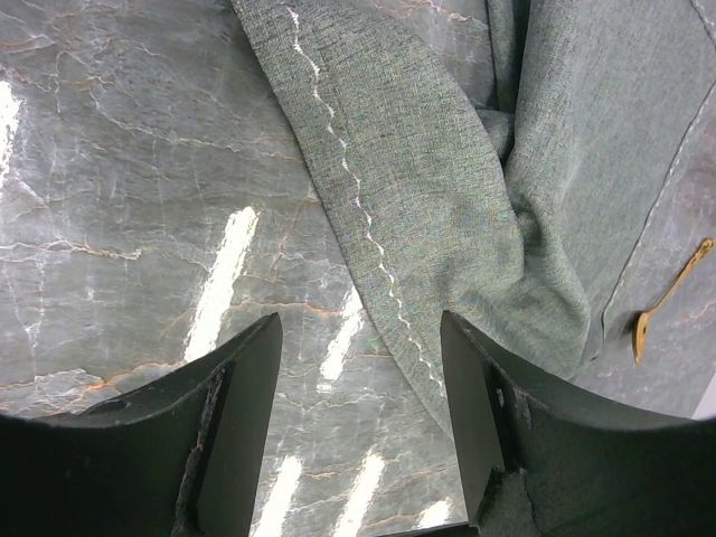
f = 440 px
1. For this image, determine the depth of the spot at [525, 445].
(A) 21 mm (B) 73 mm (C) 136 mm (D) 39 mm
B
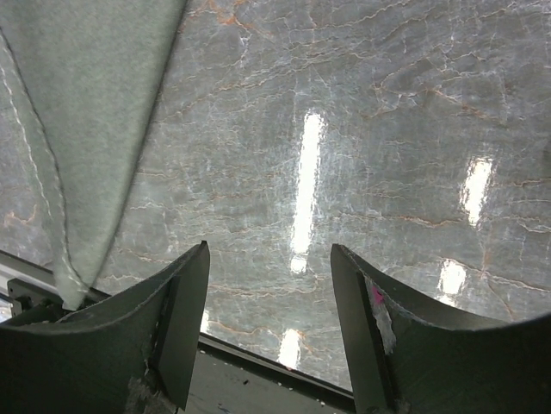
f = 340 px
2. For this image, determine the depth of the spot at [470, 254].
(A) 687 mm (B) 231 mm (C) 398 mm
B
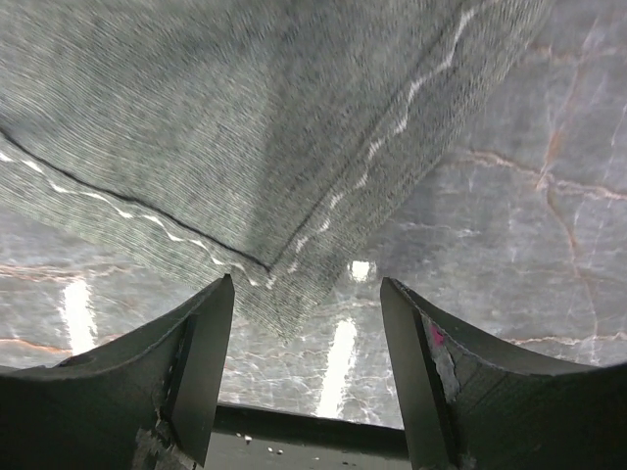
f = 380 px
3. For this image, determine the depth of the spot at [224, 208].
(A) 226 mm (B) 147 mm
B
